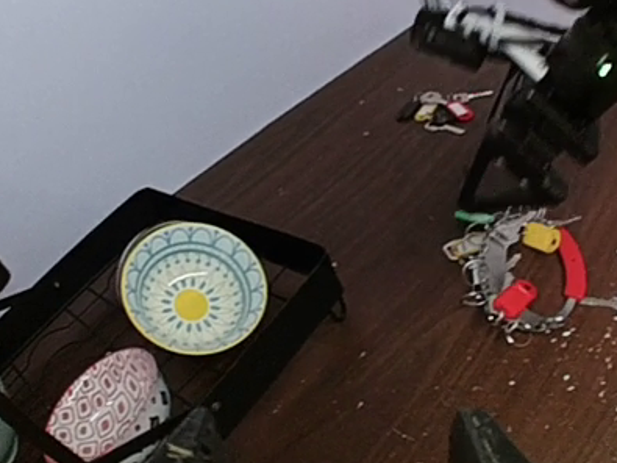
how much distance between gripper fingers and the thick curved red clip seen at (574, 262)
39.2 cm
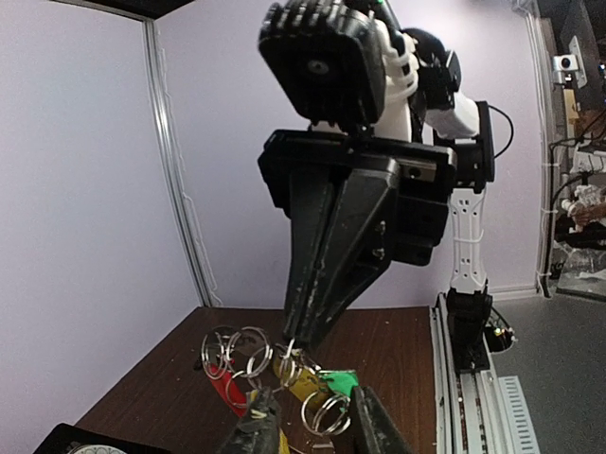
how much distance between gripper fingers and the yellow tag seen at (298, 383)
3.7 cm
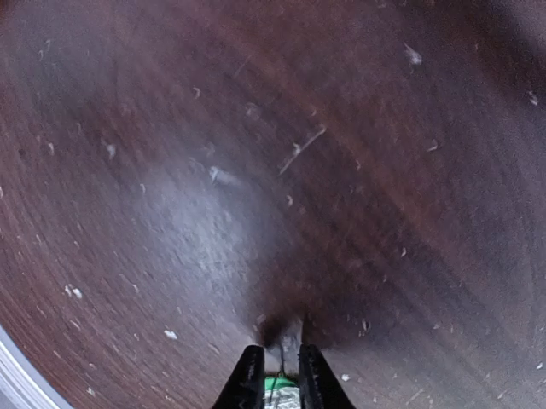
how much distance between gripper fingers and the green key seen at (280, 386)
2.1 cm
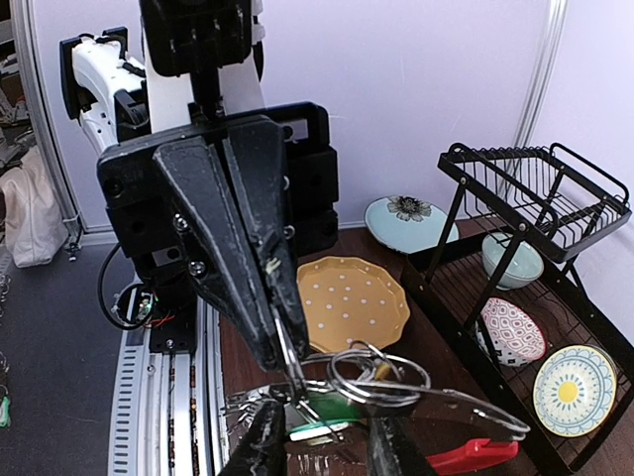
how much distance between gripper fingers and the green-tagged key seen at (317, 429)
1.1 cm
